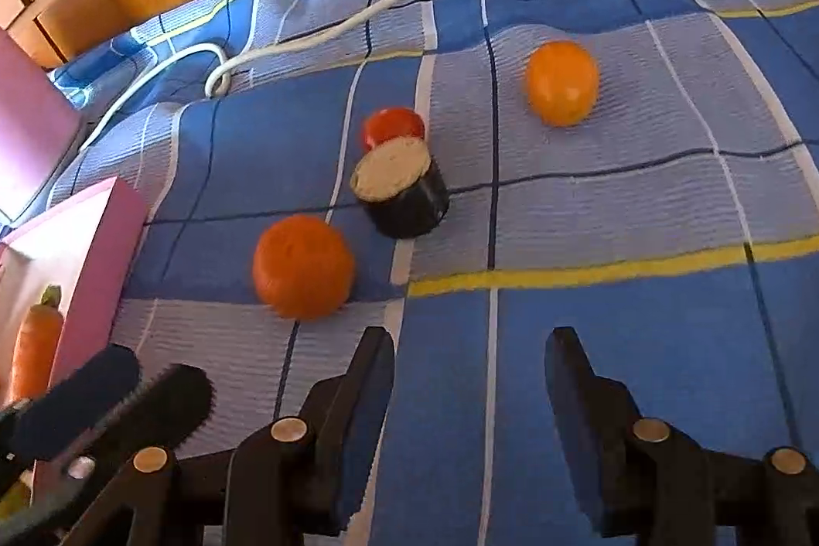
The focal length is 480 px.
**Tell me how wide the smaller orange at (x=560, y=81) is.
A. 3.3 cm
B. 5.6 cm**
A. 3.3 cm

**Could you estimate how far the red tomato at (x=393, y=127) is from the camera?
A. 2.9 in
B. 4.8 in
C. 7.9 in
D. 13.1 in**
C. 7.9 in

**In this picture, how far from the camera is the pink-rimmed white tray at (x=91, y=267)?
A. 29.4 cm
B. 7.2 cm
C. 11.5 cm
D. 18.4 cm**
D. 18.4 cm

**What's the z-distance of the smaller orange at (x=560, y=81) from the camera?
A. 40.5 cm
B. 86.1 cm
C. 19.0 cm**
C. 19.0 cm

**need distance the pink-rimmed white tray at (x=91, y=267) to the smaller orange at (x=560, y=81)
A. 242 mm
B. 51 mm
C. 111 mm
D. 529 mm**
A. 242 mm

